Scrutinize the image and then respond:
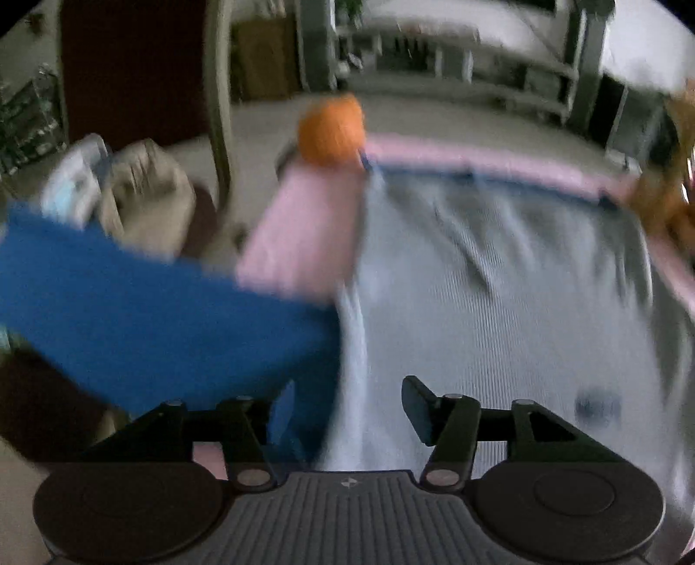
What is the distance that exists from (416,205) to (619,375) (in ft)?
0.93

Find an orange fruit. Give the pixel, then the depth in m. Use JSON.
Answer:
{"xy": [332, 130], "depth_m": 0.378}

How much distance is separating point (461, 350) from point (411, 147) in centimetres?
35.9

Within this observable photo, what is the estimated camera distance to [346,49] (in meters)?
1.66

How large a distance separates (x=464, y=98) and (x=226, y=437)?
2.41 metres

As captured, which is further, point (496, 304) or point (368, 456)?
point (496, 304)

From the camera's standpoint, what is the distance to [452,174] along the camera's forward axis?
0.40 m

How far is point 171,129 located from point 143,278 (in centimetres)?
25.1

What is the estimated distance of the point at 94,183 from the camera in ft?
0.70

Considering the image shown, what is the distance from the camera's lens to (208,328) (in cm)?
21.7

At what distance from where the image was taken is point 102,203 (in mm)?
236

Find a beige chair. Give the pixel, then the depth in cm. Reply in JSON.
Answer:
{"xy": [147, 195], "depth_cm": 28.6}

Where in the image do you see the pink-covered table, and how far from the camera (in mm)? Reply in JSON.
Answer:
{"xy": [300, 226], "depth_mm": 346}

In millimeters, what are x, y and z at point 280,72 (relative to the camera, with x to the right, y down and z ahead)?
(-448, -1502, 1654)

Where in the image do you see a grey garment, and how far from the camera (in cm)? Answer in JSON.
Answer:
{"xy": [499, 283], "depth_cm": 28.3}

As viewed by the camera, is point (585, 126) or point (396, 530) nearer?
point (396, 530)

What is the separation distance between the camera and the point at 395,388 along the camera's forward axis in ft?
0.72

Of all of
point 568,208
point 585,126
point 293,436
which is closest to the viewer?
point 293,436

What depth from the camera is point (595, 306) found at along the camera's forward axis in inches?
10.41

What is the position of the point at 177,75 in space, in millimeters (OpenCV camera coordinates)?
(-214, -285, 282)

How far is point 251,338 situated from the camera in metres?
0.22
